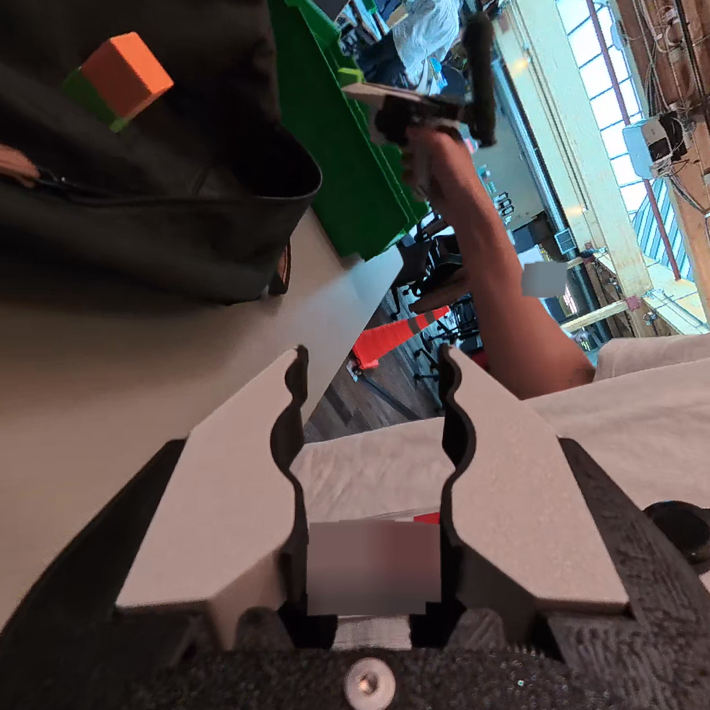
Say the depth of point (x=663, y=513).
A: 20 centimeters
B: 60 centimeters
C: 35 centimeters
A
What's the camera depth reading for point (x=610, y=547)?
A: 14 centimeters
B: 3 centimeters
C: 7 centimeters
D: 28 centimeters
C
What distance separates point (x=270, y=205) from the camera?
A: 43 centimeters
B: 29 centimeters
B
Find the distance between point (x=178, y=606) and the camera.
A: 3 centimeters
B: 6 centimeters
B
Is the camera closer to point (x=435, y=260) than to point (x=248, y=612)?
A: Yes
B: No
B
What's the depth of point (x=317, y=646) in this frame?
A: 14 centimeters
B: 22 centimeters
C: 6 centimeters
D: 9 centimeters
B
